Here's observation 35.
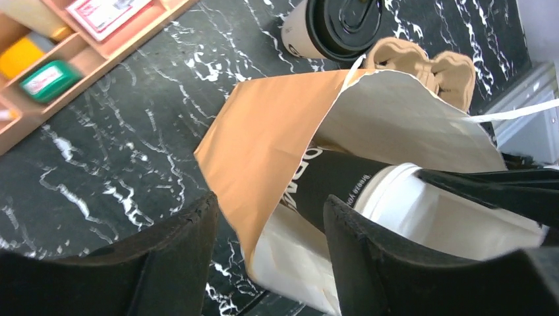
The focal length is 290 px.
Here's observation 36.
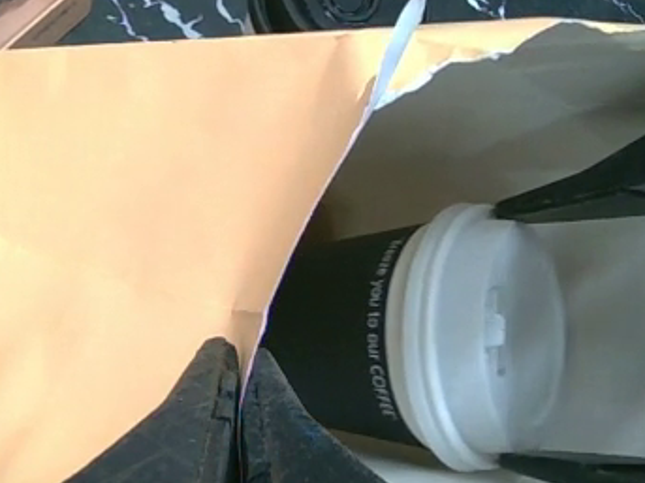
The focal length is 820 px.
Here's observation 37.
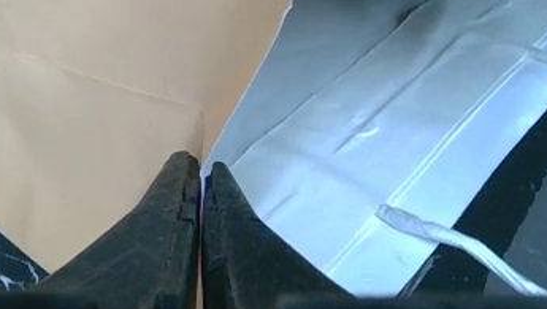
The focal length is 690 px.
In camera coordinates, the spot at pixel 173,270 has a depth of 8.6 centimeters.
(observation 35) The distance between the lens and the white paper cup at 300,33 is 30.8 centimeters.
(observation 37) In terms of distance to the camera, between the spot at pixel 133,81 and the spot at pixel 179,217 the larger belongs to the spot at pixel 133,81.
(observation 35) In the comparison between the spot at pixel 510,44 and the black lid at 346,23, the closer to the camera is the black lid at 346,23.
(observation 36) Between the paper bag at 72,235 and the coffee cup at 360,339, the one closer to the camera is the paper bag.
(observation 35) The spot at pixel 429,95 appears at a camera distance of 16.2 centimeters.
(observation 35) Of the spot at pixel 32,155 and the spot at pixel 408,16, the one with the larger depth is the spot at pixel 408,16.
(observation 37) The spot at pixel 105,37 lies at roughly 16.1 centimeters from the camera.
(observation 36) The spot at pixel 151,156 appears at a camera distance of 15.8 centimeters.
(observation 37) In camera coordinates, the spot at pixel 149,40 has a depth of 15.4 centimeters.
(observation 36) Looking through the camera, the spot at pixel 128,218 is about 15.9 centimeters away.
